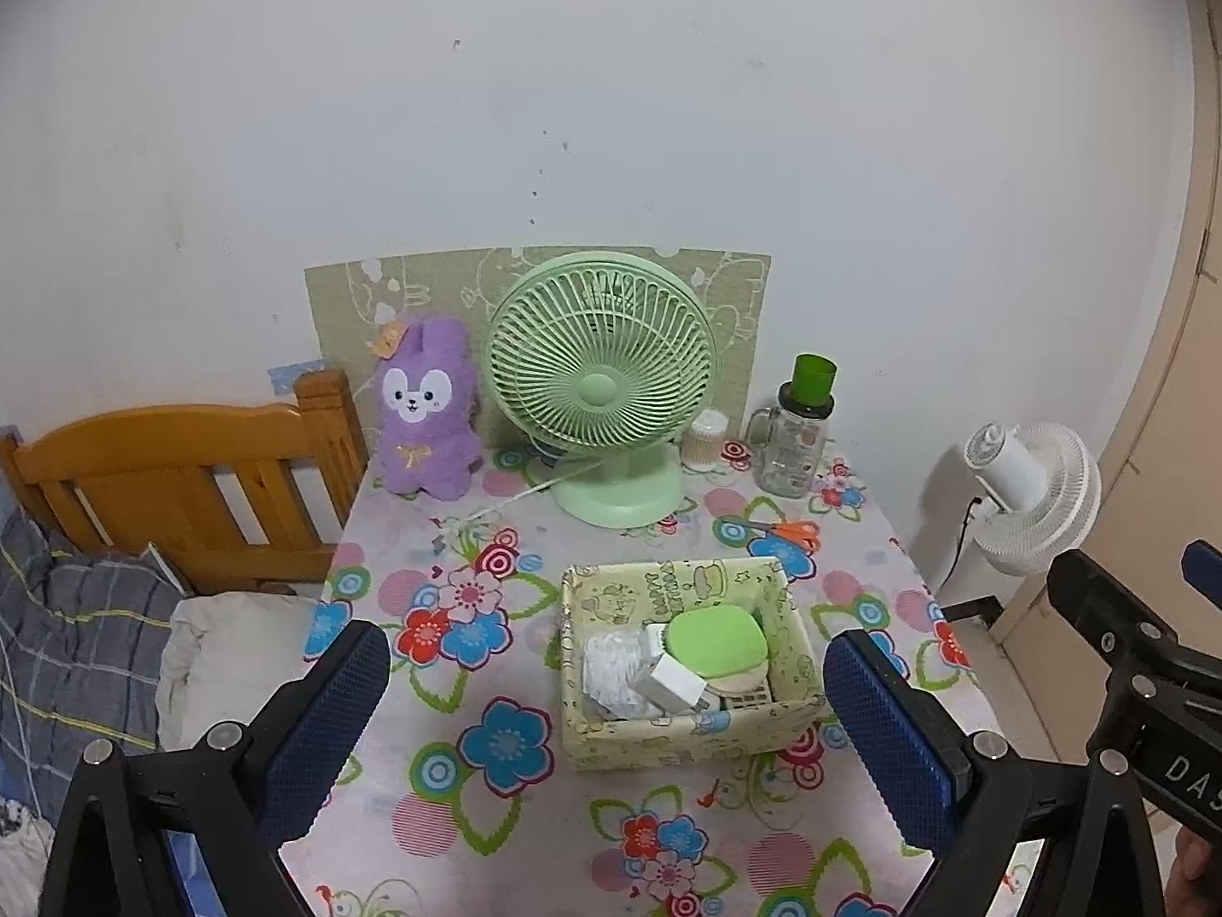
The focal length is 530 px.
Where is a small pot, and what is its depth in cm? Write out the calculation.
Position in the image: (706, 440)
Opposite edges: (694, 470), (712, 410)
Apparent size = sqrt((712 - 694)^2 + (470 - 410)^2) = 63 px
Physical size ≈ 8.7 cm
Depth = focal length * physical size / apparent size = 530 * 8.7 / 63 = 73.2 cm
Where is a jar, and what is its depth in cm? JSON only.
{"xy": [794, 442], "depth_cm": 61.8}
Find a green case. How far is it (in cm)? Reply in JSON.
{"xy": [717, 641], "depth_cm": 43.9}
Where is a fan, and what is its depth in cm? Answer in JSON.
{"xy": [602, 391], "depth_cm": 45.5}
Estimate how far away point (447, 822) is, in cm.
34.3
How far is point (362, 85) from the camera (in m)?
0.415
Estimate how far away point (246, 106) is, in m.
0.390
